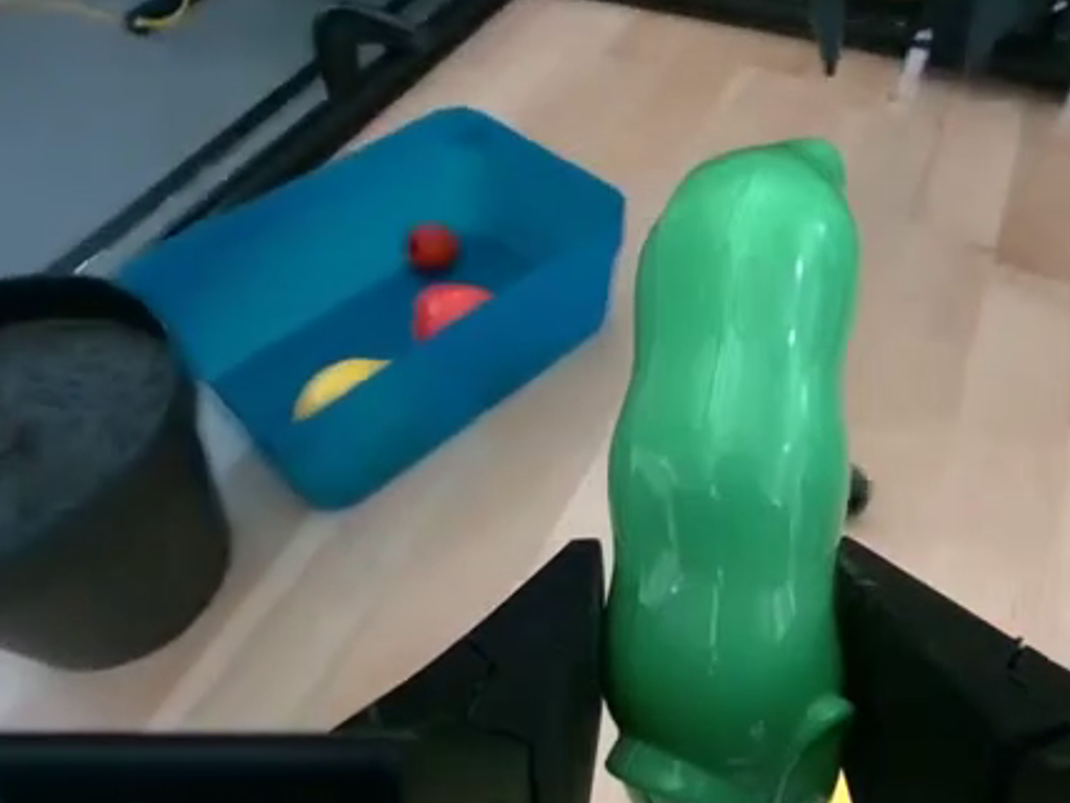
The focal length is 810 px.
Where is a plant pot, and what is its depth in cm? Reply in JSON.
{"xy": [71, 581], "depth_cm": 23.2}
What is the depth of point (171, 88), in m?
2.123
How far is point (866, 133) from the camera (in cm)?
50.4
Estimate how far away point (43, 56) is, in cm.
222.1
